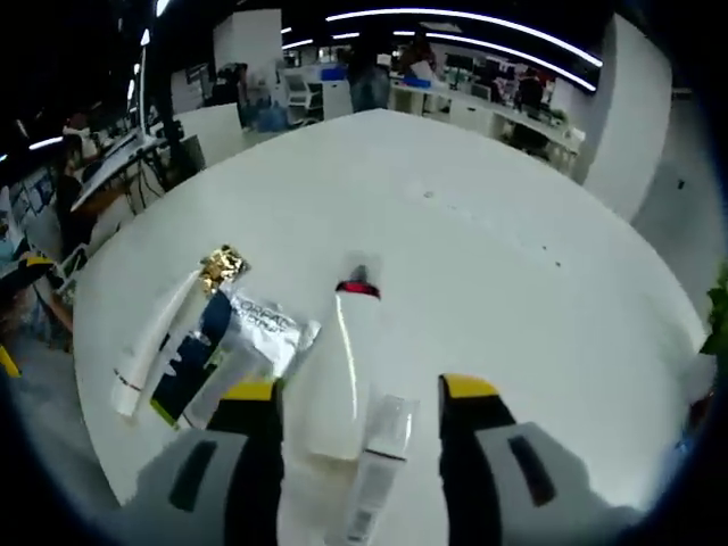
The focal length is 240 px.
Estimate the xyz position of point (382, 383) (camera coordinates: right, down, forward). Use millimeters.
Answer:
(16, 87, 171)

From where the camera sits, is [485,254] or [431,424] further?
[485,254]

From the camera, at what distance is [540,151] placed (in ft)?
6.14

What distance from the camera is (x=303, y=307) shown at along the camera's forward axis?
21.5 cm

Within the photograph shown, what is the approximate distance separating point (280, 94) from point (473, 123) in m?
2.74

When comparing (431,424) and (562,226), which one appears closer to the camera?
(431,424)

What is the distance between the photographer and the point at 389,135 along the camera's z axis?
1.813 feet

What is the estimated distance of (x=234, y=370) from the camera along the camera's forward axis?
0.15m

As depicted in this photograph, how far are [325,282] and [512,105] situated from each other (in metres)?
4.17

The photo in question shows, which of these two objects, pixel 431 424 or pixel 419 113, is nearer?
pixel 431 424

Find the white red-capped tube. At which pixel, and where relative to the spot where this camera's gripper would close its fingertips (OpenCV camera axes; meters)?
[333, 371], offset (-0.029, 0.010, 0.018)

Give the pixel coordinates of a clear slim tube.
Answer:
(381, 444)

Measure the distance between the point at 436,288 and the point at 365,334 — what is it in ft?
0.35

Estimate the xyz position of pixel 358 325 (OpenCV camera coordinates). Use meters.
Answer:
(-0.002, 0.038, 0.164)

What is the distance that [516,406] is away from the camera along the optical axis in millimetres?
149

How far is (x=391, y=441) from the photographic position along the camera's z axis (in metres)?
0.12

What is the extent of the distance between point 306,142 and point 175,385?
55.8cm

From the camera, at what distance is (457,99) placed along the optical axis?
1.52 m

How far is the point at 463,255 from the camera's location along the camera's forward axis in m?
0.26
